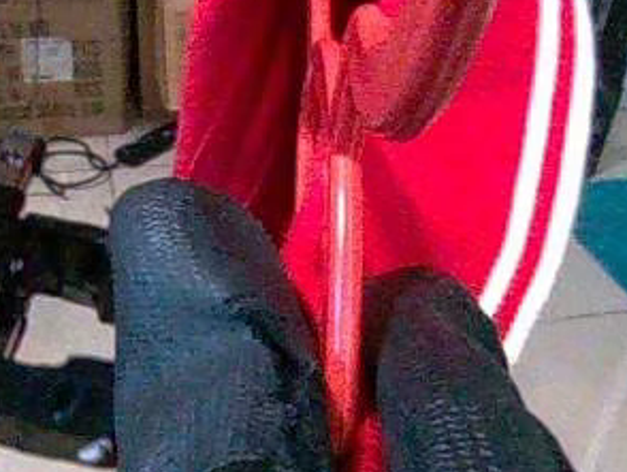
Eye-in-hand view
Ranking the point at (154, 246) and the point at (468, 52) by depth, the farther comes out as the point at (154, 246).
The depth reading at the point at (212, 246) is 0.080 metres.
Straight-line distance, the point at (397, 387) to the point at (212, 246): 0.022 metres.
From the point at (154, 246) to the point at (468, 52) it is 0.037 metres.
